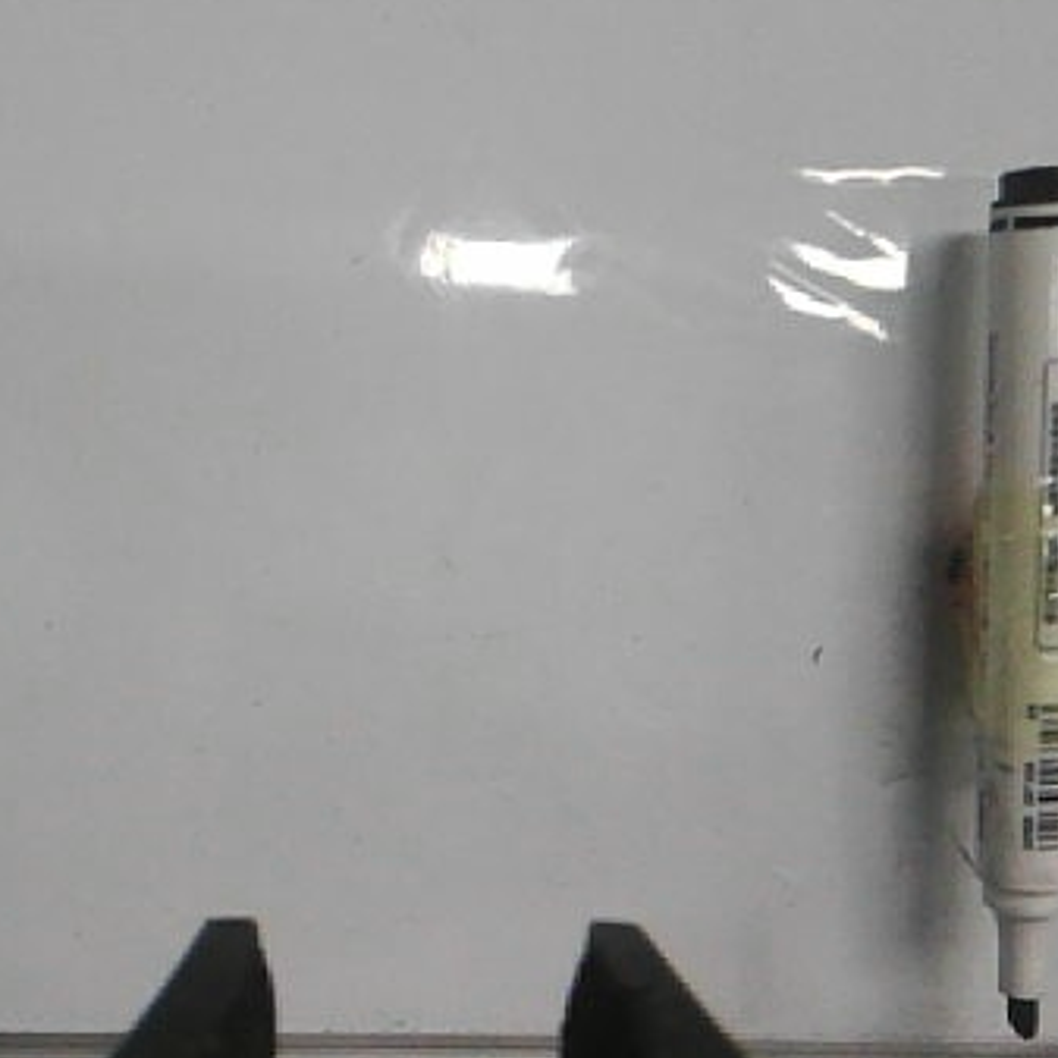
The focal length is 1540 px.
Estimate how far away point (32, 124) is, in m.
0.242
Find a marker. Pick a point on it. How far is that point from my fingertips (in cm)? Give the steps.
Where the fingertips would meet: pixel (416, 1033), depth ≈ 11.6 cm
Marker: pixel (1031, 544), depth ≈ 24.0 cm
Ahead = object depth - fingertip depth = 24.0 - 11.6 = 12.4 cm
Right of the fingertips ≈ 9.4 cm
Down from the fingertips ≈ -4.1 cm
Total distance = sqrt(ahead^2 + right^2 + down^2) = sqrt(12.4^2 + 9.4^2 + (-4.1)^2) = 16.1 cm
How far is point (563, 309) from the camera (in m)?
0.251
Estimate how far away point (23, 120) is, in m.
0.242
